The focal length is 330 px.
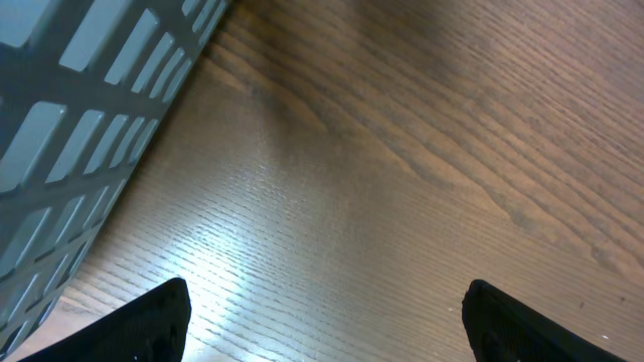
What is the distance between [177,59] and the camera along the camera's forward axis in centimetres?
18.0

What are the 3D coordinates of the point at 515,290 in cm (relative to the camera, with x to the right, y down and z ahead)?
(15.4, 8.7, 26.1)

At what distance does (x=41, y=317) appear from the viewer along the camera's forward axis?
0.616 feet

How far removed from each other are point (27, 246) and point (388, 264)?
20.7 cm

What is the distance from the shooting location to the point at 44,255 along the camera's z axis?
142 mm

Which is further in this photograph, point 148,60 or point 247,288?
point 247,288

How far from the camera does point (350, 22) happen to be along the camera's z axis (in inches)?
9.02

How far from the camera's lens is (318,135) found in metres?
0.233

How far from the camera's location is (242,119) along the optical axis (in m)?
0.226

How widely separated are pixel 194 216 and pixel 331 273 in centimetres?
10.6

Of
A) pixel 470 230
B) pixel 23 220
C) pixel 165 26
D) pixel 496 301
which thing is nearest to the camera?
pixel 496 301

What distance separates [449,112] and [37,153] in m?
0.235

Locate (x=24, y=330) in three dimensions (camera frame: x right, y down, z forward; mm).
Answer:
(-158, 78, 171)

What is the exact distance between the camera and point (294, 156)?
232 mm

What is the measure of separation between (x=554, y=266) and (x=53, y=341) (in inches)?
14.94

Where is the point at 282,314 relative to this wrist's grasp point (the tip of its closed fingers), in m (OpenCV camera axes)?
(-0.030, 0.064, 0.145)

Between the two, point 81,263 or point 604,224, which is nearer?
point 81,263

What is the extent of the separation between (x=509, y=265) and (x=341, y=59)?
0.678ft

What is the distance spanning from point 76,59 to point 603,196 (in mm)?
346

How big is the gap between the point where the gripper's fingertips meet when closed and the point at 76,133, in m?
0.098

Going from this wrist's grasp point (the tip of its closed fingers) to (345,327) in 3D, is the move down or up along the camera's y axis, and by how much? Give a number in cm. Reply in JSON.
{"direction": "down", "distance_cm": 7.7}

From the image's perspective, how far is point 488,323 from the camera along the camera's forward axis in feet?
0.269

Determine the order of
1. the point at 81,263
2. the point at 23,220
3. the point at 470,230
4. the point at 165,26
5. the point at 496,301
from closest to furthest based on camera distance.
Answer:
the point at 496,301
the point at 23,220
the point at 165,26
the point at 81,263
the point at 470,230

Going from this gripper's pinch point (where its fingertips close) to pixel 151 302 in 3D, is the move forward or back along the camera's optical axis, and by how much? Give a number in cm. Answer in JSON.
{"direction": "back", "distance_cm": 1.9}

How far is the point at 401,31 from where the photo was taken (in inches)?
9.21

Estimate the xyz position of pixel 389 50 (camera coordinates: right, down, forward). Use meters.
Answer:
(0.047, -0.094, 0.234)

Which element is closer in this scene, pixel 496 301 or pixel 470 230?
pixel 496 301
